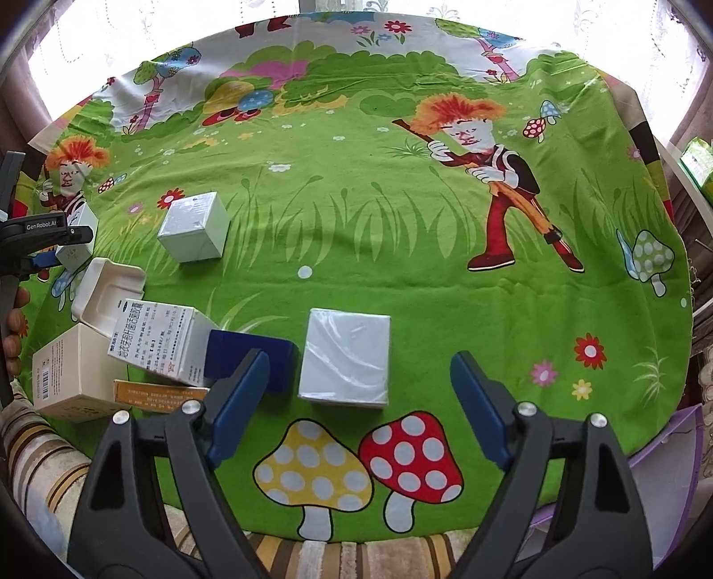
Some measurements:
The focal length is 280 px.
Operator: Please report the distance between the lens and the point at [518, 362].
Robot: Depth: 14.5cm.
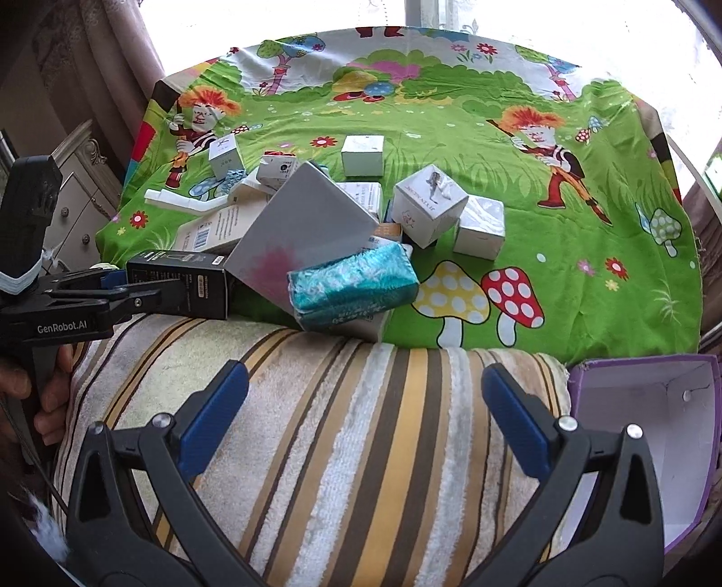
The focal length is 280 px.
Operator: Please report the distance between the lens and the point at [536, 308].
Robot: Depth: 19.9cm.
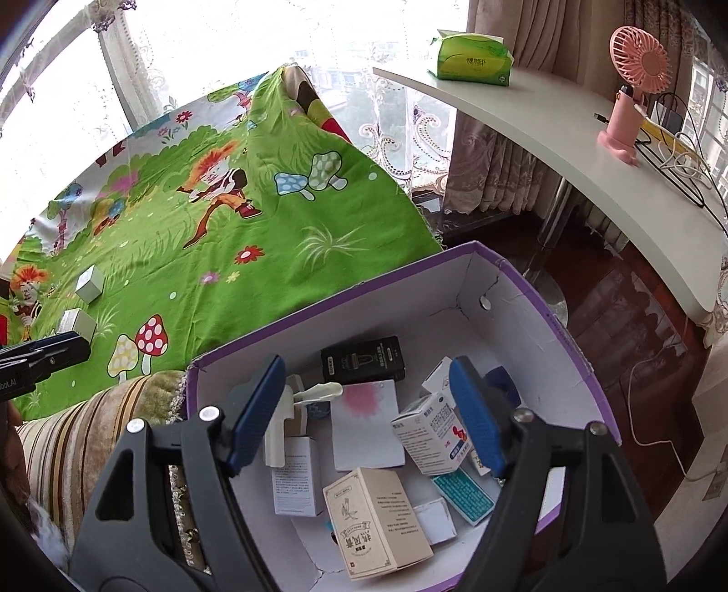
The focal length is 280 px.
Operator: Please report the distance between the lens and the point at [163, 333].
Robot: Depth: 23.7cm.
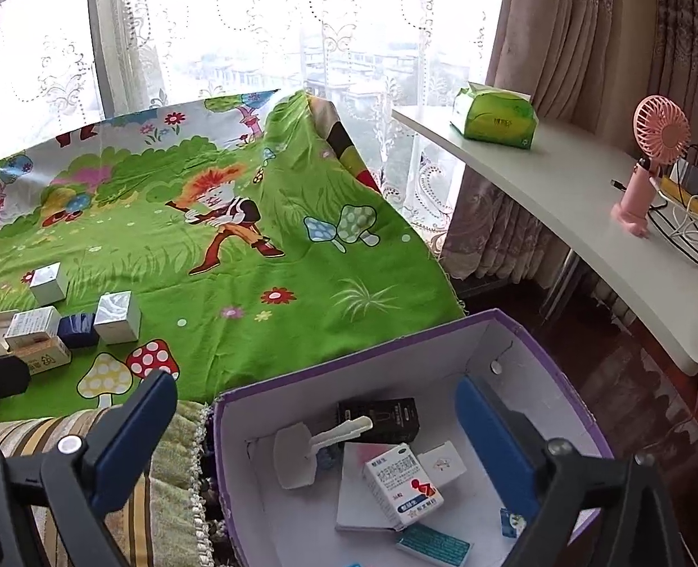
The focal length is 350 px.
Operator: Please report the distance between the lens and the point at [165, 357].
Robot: Depth: 29.3cm.
